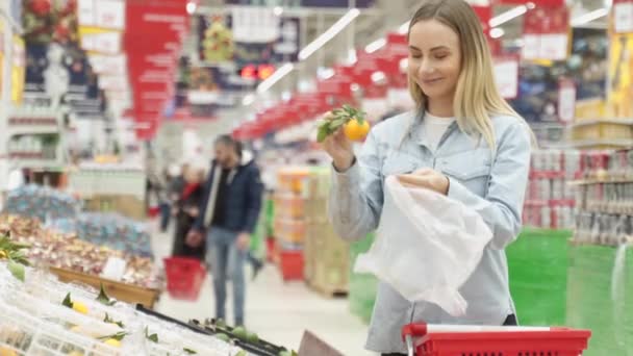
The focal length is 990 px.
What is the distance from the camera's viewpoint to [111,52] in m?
14.3

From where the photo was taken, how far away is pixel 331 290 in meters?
11.2

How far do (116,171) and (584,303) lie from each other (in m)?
7.73

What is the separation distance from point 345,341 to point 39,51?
6042mm

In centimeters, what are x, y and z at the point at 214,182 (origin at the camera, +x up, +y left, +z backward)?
(-4, 88, -861)

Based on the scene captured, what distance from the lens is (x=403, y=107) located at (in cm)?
2366

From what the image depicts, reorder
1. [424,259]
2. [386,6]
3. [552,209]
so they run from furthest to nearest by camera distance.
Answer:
1. [386,6]
2. [552,209]
3. [424,259]

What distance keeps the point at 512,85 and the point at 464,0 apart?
11945 mm

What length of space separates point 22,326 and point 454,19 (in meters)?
1.23

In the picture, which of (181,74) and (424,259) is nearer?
(424,259)

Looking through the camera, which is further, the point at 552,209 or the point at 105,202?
the point at 105,202

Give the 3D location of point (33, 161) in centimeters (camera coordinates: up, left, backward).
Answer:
(17, 298, -1048)

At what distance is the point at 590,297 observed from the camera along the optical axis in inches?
205

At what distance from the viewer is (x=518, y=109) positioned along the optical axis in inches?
1026

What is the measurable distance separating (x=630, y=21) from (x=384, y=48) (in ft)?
19.3

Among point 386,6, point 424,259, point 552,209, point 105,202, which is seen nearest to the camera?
point 424,259

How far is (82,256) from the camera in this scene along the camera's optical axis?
494cm

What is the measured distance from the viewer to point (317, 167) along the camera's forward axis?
15047mm

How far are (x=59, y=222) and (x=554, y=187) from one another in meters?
3.87

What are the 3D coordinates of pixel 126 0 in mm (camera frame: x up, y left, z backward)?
(2869, 3071, -16078)

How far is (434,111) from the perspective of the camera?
2.62m

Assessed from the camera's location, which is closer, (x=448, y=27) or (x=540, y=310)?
(x=448, y=27)

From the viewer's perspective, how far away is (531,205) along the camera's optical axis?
26.2ft
